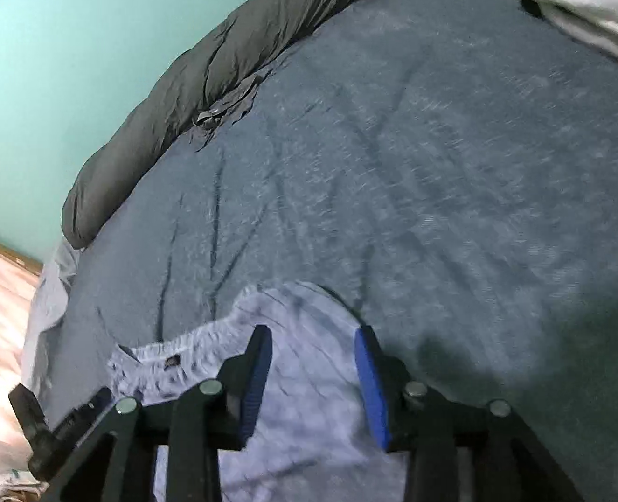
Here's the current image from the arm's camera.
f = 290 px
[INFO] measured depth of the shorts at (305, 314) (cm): 20.3
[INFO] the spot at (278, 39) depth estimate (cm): 58.7
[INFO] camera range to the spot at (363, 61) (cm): 35.1
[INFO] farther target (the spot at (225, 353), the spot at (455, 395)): spot at (225, 353)
